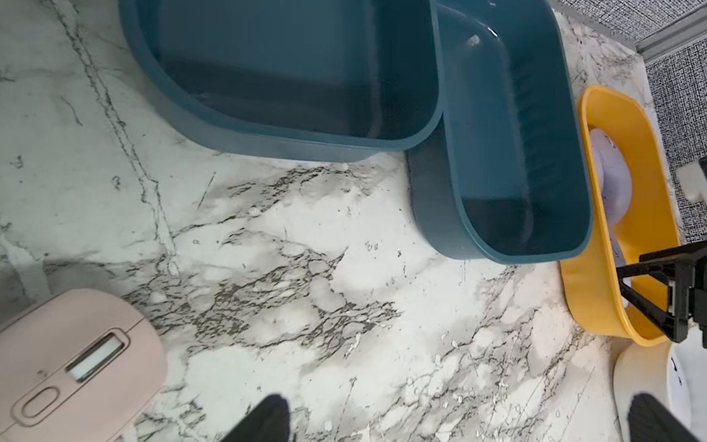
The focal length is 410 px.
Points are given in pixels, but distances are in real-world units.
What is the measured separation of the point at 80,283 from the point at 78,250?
0.55 inches

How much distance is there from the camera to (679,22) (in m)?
0.56

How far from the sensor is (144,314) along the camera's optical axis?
22.4cm

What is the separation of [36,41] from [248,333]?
16.2 cm

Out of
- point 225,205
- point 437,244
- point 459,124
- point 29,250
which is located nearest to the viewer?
point 29,250

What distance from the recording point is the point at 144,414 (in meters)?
0.22

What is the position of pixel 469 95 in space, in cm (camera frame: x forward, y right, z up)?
(35.0, 10.6, 10.6)

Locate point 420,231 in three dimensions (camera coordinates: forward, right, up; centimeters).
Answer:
(30.3, 5.2, -0.8)

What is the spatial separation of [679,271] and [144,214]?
1.159ft

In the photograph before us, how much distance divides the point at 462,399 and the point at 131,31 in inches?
10.96

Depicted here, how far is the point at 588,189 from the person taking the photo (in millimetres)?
309

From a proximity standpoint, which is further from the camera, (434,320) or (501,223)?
(501,223)

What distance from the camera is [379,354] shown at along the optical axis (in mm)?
274

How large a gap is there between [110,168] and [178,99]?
6.6 centimetres

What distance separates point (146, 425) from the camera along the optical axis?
218 millimetres

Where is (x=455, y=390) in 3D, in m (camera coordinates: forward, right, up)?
(0.296, 0.076, -0.114)

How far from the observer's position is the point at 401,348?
0.28 m

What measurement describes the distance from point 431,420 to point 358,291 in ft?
0.32

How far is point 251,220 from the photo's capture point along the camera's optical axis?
0.826 feet

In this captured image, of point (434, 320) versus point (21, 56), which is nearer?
point (21, 56)

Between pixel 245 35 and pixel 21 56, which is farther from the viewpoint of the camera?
pixel 245 35

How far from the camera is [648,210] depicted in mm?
402

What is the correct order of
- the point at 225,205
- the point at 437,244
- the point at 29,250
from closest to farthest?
the point at 29,250, the point at 225,205, the point at 437,244
